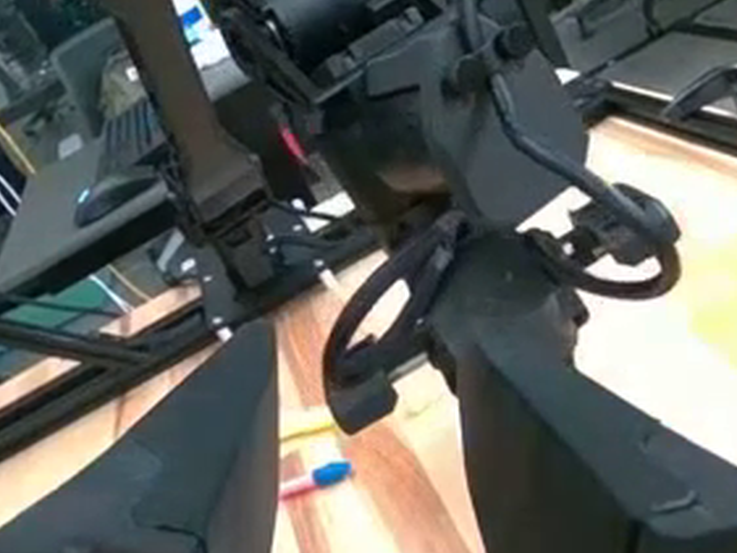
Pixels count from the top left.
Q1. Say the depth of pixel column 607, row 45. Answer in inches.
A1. 134 inches, roughly.

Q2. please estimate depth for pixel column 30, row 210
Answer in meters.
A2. I'd estimate 1.29 meters.

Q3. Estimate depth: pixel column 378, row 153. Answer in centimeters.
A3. Maybe 34 centimeters.

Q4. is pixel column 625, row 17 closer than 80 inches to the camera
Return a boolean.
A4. False

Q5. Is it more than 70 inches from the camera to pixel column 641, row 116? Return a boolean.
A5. False

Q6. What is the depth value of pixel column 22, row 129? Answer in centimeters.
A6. Around 339 centimeters.

